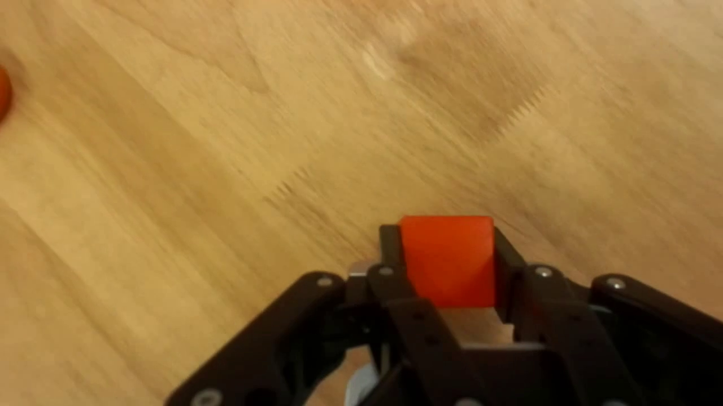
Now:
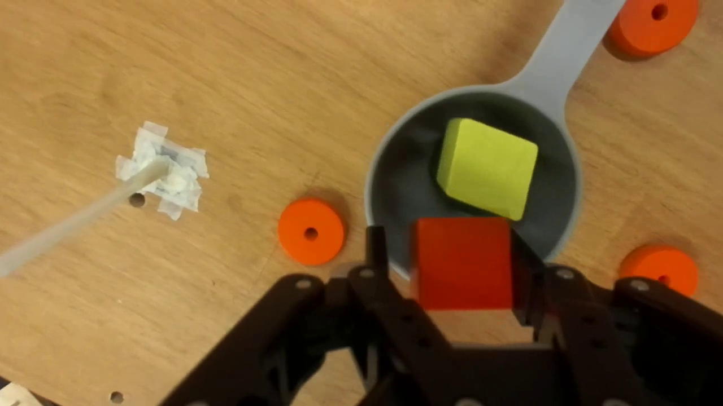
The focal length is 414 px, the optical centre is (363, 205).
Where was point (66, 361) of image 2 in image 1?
out of view
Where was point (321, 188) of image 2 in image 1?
out of view
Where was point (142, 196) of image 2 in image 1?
out of view
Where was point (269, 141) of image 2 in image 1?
out of view
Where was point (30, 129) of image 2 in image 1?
out of view
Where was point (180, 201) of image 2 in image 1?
out of view
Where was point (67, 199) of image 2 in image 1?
out of view
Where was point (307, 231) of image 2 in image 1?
out of view
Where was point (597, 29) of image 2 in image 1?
out of view
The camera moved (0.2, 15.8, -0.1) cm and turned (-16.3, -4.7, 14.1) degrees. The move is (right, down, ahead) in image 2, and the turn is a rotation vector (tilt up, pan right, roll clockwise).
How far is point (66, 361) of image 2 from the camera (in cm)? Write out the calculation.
In image 1: out of view, so can't triangulate
Depth ≈ 25.8 cm
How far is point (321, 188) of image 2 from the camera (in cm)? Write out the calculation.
In image 1: out of view, so can't triangulate
Depth ≈ 22.6 cm
